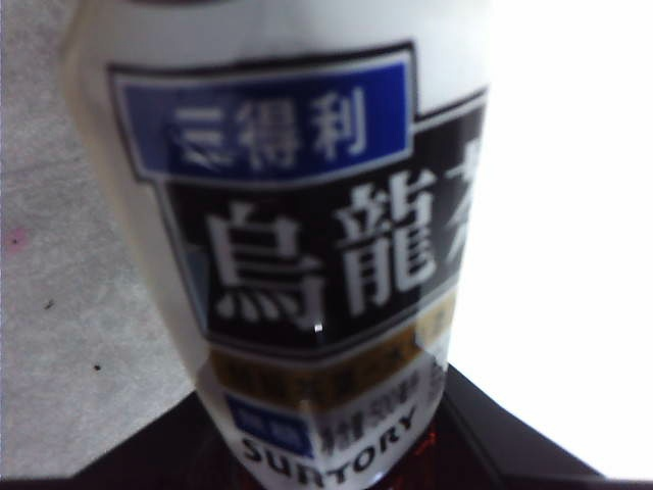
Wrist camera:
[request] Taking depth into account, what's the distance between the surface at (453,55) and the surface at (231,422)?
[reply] roughly 7.4 cm
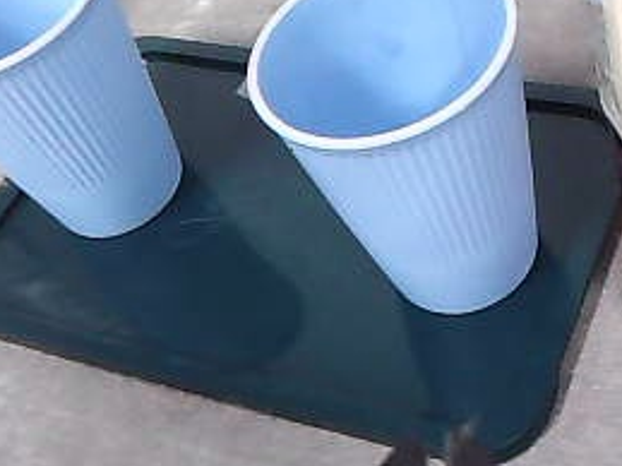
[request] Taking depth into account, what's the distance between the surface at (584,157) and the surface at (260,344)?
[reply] roughly 14.0 cm
